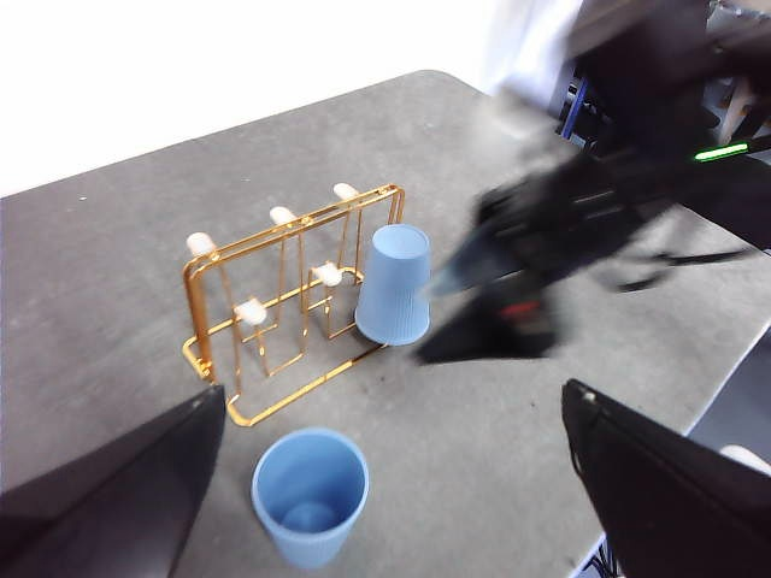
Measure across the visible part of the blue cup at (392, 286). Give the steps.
Physical size ≈ 12.6 cm
Edges: (392, 225), (392, 344)
Apparent size = 344 − 225 = 119 px
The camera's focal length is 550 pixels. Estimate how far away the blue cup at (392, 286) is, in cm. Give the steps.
Depth = focal length × physical size ÷ apparent size = 550 × 12.6 ÷ 119 = 58.2 cm
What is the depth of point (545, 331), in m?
0.307
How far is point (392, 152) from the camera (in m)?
0.918
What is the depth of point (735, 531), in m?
0.076
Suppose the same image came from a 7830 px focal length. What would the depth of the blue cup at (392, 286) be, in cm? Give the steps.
Depth = focal length × physical size ÷ apparent size = 7830 × 12.6 ÷ 119 = 829.1 cm
